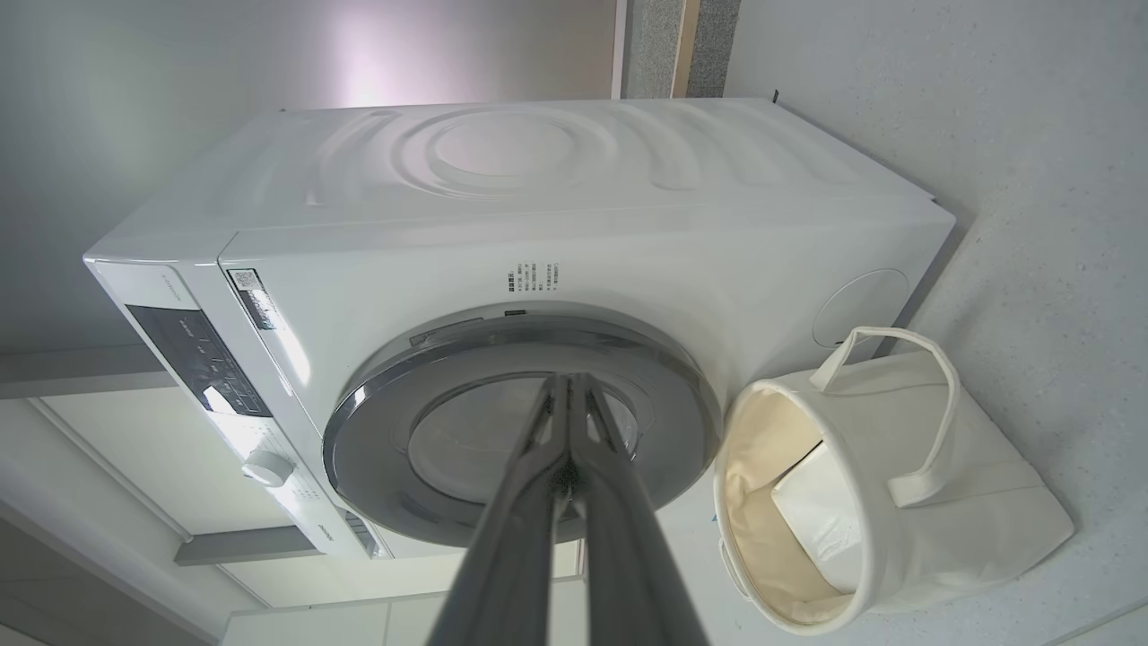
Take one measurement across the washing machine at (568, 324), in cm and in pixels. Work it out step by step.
Real size ≈ 81.4 cm
Opposite edges: (147, 343), (901, 310)
Size in pixels = √((901 - 147)² + (343 - 310)²) = 755 px
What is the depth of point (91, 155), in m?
1.07
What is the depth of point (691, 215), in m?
0.43
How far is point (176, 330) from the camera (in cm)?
41.4
